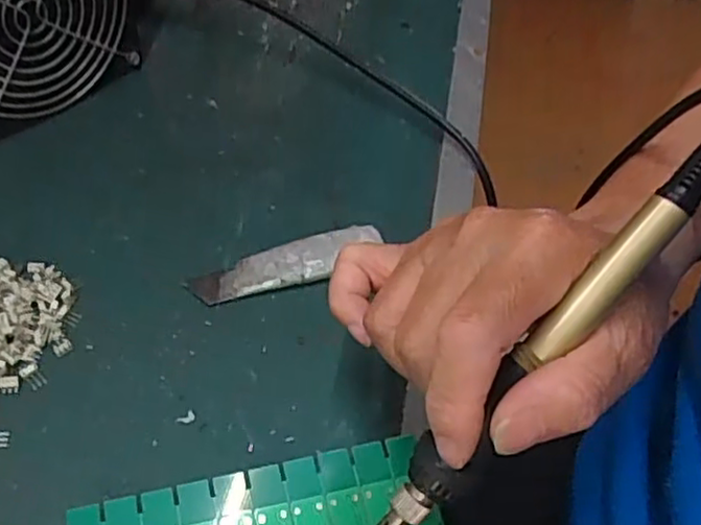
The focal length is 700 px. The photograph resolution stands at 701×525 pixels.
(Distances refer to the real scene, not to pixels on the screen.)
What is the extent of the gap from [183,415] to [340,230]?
0.122 meters

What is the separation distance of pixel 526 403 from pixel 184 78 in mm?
313

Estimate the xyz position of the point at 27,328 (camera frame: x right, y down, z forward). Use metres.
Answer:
(-0.148, 0.031, 0.310)

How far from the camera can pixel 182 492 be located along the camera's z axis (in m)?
0.261

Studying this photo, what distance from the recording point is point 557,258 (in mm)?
217

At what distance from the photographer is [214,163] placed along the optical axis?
1.284 feet

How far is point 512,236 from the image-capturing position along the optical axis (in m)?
0.224

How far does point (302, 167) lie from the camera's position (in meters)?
0.398

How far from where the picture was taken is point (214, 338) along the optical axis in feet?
1.051

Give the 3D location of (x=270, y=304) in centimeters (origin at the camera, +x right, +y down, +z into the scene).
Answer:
(-4.0, 2.1, 33.5)

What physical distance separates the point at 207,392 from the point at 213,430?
1.8 cm

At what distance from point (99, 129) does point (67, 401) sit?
174mm

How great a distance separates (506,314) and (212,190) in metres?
0.220

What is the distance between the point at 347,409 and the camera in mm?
306

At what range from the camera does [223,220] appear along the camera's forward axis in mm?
365

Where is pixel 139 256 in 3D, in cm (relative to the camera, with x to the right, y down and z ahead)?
(-10.7, -0.2, 34.7)

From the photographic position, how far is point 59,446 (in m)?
0.282
